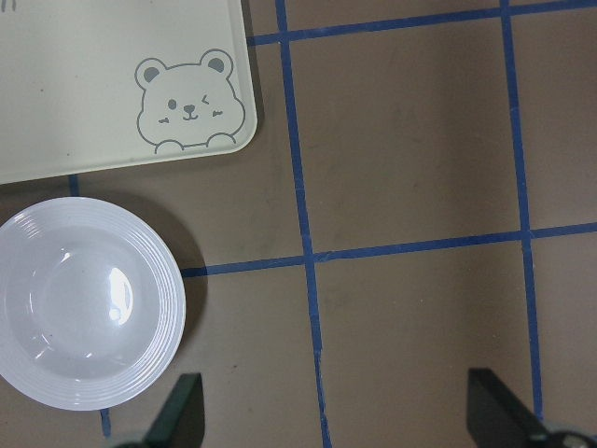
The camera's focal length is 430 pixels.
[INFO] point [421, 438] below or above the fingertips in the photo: below
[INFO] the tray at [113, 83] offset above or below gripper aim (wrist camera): 173 mm up
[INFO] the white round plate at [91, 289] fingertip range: 396 mm
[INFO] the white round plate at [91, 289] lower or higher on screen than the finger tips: higher
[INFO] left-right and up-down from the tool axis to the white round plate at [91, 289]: 241 mm left and 49 mm down
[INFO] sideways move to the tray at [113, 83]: 213 mm left
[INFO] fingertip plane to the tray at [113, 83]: 322 mm
